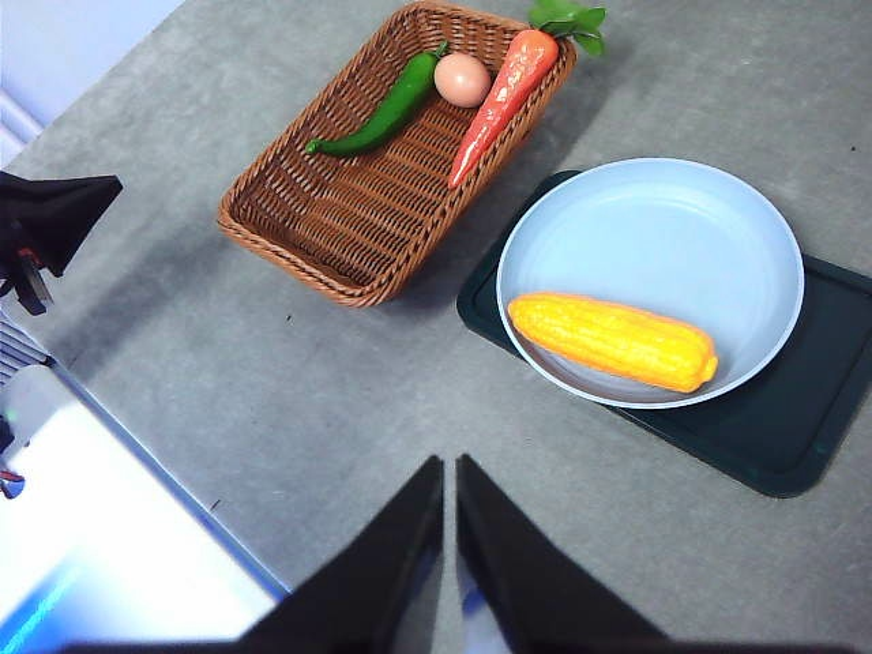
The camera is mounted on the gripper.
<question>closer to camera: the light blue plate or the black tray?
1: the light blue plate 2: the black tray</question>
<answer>2</answer>
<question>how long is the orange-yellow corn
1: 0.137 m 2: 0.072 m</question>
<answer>1</answer>
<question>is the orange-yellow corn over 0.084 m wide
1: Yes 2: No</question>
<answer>2</answer>
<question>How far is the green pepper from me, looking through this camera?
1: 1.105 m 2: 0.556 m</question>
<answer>2</answer>
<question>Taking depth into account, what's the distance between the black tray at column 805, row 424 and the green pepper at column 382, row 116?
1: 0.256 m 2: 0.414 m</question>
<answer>2</answer>
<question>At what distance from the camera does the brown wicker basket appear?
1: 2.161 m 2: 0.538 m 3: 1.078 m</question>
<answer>2</answer>
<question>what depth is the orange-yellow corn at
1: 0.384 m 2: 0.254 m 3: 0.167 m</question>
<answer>1</answer>
